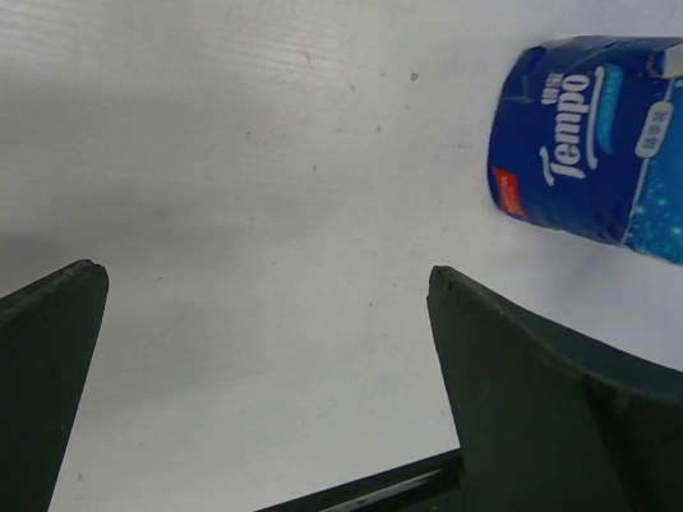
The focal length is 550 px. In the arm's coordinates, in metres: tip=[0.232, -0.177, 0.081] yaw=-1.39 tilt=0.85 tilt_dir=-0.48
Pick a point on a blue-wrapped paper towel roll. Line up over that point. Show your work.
Blue-wrapped paper towel roll: at (637, 121)
Where the gripper would land: (159, 217)
Offset right in the image ≈ 0.187 m
Offset up in the image ≈ 0.033 m
Image right, in the arm's axes = (cos(yaw), sin(yaw)) = (cos(-1.39), sin(-1.39)) = (0.180, -0.984)
Image up, in the arm's axes = (-sin(yaw), cos(yaw)) = (0.984, 0.180)
Move = offset right × image right + offset up × image up = 0.187 × (0.180, -0.984) + 0.033 × (0.984, 0.180) = (0.066, -0.178) m
Target = tip + move = (0.232, -0.177) + (0.066, -0.178) = (0.298, -0.355) m
Distance to move = √(0.066² + (-0.178)²) = 0.190 m
Already lined up (within 0.02 m)? 0.190 ≥ 0.02, so no
